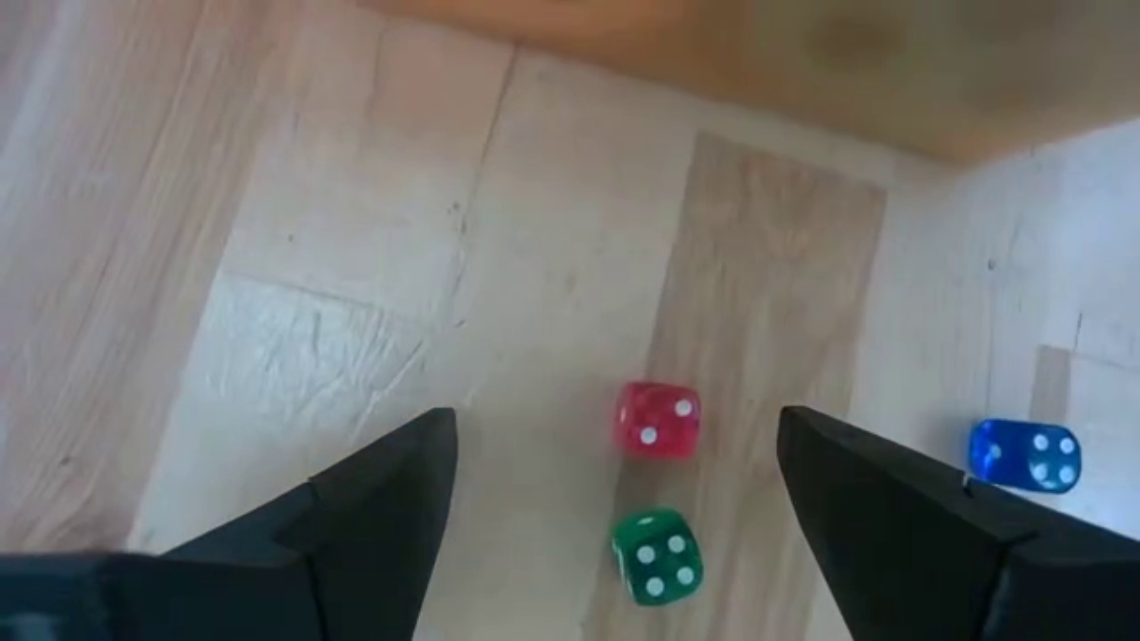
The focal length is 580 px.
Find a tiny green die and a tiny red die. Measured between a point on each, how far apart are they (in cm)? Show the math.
Tiny green die: at (658, 556), depth ≈ 10.4 cm
Tiny red die: at (658, 419), depth ≈ 10.6 cm
Offset across the image ≈ 2.5 cm
Depth offset = 10.6 - 10.4 = 0.2 cm
Straight-line distance = √(offset across the image² + depth offset²) = √(2.5² + 0.2²) = 2.5 cm
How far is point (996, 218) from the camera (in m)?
0.134
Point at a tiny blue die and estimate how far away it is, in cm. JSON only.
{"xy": [1025, 456], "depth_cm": 11.6}
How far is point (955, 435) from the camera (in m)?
0.128
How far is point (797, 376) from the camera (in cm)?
12.4
